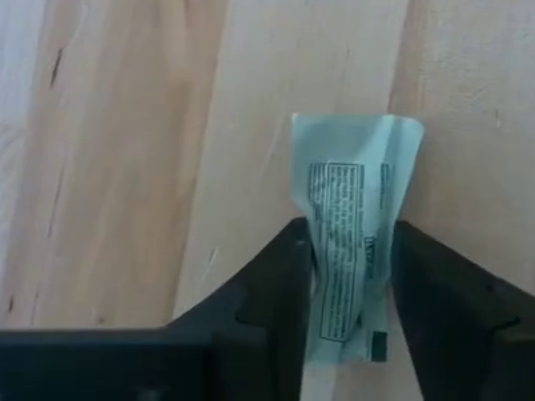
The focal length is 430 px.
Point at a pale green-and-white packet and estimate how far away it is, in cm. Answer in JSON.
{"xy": [354, 149], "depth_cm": 8.6}
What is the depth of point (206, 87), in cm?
9.0
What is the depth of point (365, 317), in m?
0.09
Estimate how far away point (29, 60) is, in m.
0.09
